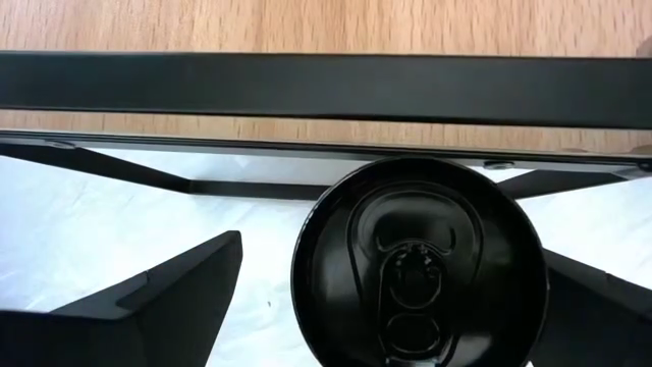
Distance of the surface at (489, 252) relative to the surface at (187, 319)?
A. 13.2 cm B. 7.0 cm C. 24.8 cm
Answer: B
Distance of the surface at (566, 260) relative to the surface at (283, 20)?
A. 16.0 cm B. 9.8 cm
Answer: B
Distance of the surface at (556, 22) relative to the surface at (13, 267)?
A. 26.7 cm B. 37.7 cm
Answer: B
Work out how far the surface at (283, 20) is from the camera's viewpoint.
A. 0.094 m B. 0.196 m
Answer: A
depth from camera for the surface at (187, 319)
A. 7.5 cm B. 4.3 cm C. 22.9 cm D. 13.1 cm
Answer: A
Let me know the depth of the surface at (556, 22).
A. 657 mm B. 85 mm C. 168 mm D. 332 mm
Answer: B
